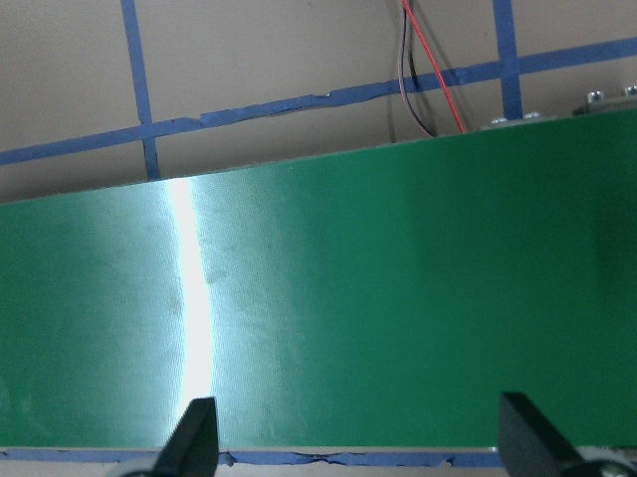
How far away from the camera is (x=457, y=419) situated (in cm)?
22.5

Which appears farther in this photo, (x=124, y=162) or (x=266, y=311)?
(x=124, y=162)

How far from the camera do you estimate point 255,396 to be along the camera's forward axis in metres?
0.248

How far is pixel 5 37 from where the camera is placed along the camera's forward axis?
13.42 inches

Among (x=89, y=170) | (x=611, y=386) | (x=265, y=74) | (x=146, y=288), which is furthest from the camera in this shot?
(x=89, y=170)

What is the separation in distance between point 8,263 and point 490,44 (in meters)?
0.316

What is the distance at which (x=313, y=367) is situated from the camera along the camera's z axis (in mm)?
241

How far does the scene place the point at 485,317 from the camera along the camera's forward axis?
0.723 ft

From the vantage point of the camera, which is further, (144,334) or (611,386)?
(144,334)

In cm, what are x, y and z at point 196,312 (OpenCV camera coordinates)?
(-6.9, 4.1, 25.3)

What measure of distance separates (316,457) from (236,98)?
0.253 metres

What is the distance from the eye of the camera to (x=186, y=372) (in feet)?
0.843

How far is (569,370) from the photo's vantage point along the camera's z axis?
214 mm

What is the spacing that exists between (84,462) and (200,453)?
312 millimetres

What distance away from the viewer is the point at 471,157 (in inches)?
8.40

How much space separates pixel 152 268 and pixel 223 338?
56mm

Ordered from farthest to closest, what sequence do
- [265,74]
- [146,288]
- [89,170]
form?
1. [89,170]
2. [265,74]
3. [146,288]

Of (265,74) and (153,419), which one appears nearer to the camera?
(153,419)

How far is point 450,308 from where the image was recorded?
0.733ft

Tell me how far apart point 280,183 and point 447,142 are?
0.276ft

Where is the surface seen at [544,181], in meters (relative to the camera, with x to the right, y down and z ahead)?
(0.100, -0.026, 0.208)

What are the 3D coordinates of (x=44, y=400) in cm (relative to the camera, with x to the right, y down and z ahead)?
(-16.9, 9.9, 27.9)

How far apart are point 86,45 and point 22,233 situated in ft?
0.479
